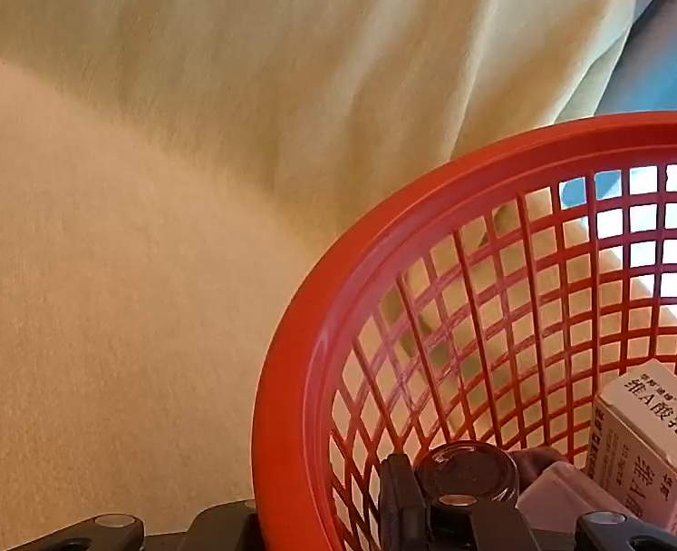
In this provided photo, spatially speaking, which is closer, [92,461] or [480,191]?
[480,191]

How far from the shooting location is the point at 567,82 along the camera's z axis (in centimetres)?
63.6

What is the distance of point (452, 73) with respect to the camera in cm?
59.7

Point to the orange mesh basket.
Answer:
[319, 335]

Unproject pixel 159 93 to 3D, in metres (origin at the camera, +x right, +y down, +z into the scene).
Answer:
(-0.147, -0.152, 0.536)

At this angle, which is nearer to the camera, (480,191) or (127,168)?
(480,191)

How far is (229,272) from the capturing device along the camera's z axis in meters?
0.491

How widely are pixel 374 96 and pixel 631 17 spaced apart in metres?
0.303

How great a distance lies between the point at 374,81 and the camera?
59.3 centimetres

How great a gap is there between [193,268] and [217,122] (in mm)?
167

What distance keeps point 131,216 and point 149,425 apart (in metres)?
0.195

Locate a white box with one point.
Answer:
(660, 453)

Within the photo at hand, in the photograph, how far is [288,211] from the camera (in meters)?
0.632

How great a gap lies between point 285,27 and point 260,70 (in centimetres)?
4.2

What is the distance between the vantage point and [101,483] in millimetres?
253

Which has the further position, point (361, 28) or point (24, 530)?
point (361, 28)

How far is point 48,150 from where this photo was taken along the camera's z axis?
1.439ft

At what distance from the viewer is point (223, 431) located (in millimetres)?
341

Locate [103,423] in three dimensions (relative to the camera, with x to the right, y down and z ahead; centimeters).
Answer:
(-10.5, 6.4, 28.4)
